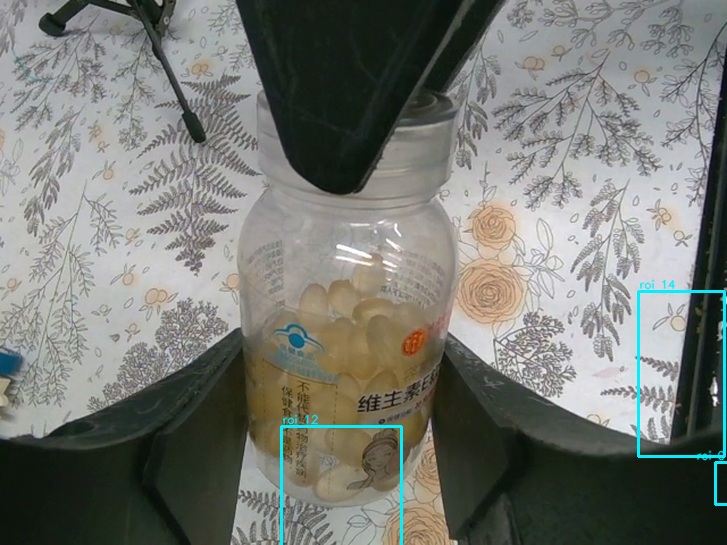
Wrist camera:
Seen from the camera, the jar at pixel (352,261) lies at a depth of 9 centimetres.
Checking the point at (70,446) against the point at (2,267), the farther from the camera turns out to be the point at (2,267).
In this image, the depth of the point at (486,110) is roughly 33 centimetres.
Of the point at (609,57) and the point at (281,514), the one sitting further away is the point at (609,57).
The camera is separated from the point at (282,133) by 8 centimetres.
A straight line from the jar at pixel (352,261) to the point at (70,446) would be 5 centimetres long.
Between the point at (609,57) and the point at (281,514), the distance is 36 centimetres.
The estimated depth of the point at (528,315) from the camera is 29 centimetres.
